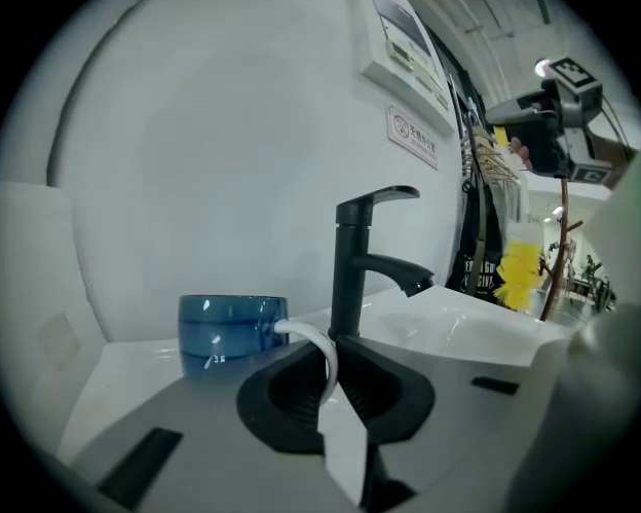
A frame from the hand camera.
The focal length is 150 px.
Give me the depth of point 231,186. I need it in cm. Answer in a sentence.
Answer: Looking through the camera, point 231,186 is about 19.6 cm away.
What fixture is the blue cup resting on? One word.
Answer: Sink
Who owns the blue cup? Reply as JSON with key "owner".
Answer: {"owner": "can't tell from the photo"}
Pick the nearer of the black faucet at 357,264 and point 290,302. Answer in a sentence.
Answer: Of the black faucet at 357,264 and point 290,302, the shallower in depth is the black faucet at 357,264.
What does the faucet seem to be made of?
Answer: Metal with a black finish
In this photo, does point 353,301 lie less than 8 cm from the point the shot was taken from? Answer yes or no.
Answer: No
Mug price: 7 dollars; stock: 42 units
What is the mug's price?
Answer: 7 dollars
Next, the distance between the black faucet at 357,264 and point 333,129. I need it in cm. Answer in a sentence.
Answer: Measured in 3D, the distance from the black faucet at 357,264 to point 333,129 is 25.9 cm.
